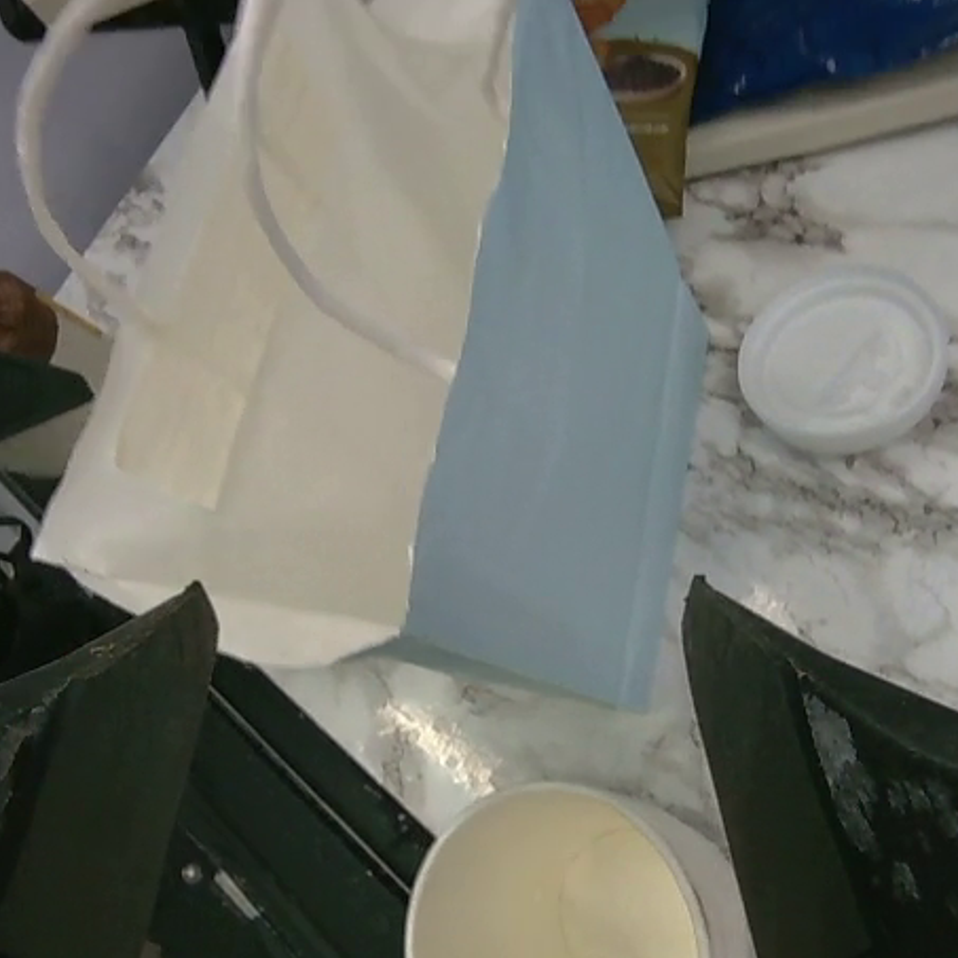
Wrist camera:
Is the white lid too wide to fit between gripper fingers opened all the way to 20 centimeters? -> No
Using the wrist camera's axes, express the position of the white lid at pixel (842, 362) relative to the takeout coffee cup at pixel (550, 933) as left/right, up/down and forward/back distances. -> Right: 15.1 centimeters, then up: 21.7 centimeters, then forward: 11.4 centimeters
